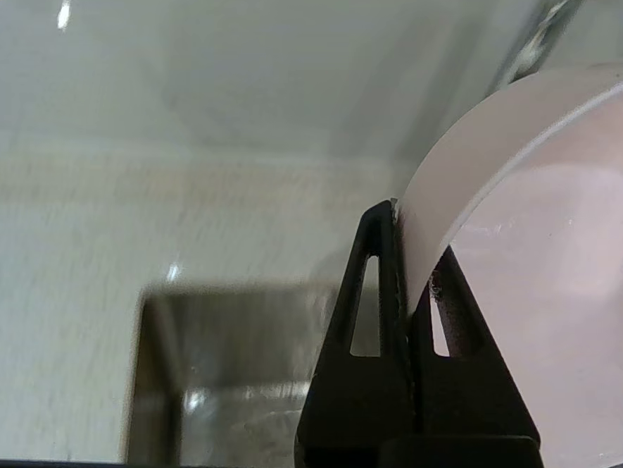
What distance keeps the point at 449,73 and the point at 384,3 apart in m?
0.097

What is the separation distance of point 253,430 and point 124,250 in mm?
252

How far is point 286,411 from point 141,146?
1.091 ft

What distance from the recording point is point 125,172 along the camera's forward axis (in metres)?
0.465

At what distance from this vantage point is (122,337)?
1.211ft

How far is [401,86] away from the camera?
438 mm

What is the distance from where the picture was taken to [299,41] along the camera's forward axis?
0.399m

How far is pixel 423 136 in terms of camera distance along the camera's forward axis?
0.482m

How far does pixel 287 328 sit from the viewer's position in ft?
1.494

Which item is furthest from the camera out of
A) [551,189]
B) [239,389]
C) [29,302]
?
[239,389]

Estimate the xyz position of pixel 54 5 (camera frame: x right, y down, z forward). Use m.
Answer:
(-0.195, -0.174, 0.365)

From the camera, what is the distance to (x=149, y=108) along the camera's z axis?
43.3 cm

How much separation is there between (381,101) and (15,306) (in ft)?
1.187

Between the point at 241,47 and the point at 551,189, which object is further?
the point at 241,47

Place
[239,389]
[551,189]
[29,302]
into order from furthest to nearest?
[239,389] → [29,302] → [551,189]

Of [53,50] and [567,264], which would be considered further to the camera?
[53,50]

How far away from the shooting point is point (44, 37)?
1.249 feet

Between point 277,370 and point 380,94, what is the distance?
0.308 m

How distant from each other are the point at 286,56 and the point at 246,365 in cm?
31.0

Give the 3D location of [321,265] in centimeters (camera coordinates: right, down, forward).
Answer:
(1.1, 3.1, 45.2)

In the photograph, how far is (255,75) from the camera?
41.9cm

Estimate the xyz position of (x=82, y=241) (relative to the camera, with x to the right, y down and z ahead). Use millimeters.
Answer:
(-204, 7, 427)
